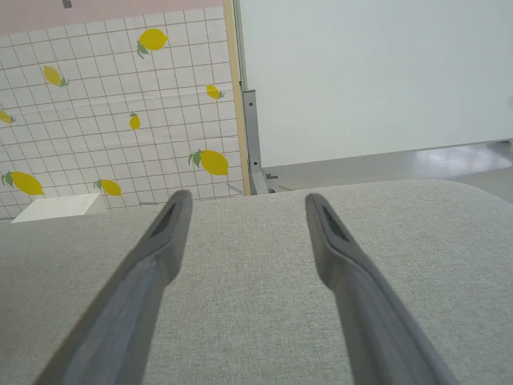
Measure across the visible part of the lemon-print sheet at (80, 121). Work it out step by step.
Real size ≈ 46.7 cm
Endpoints: (70, 25), (89, 193)
Size in the image = sqrt((89 - 70)^2 + (193 - 25)^2) = 169 px
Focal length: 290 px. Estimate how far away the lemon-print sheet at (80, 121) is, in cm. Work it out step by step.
Depth = focal length * real size / size in the image = 290 * 46.7 / 169 = 80.1 cm
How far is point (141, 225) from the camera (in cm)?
34.6
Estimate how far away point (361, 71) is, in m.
0.925
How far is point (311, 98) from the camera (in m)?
0.956
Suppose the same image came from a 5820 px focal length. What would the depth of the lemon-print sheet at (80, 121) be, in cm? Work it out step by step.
Depth = focal length * real size / size in the image = 5820 * 46.7 / 169 = 1608.2 cm
